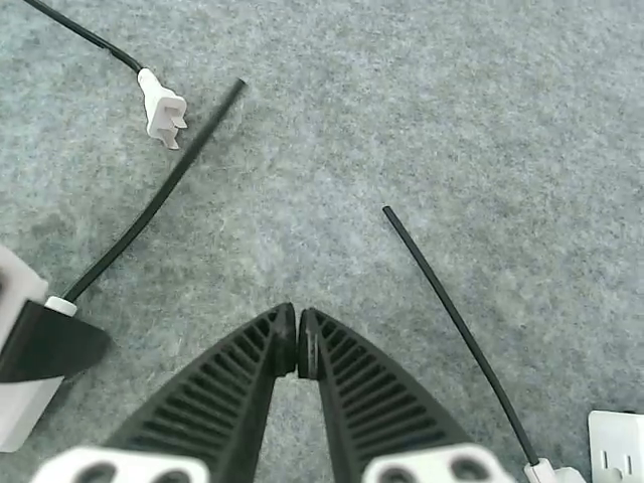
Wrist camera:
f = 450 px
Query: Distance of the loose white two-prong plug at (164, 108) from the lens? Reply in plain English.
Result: The camera's distance to the loose white two-prong plug at (164, 108) comes out to 22.1 cm.
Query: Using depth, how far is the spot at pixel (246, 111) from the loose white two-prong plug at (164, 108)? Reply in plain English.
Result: The direct distance between the spot at pixel (246, 111) and the loose white two-prong plug at (164, 108) works out to 4.4 cm.
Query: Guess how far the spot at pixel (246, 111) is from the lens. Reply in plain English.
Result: The image puts the spot at pixel (246, 111) at a depth of 24.8 cm.
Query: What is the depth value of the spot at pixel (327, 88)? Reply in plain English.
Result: The camera sees the spot at pixel (327, 88) at a depth of 26.2 cm.
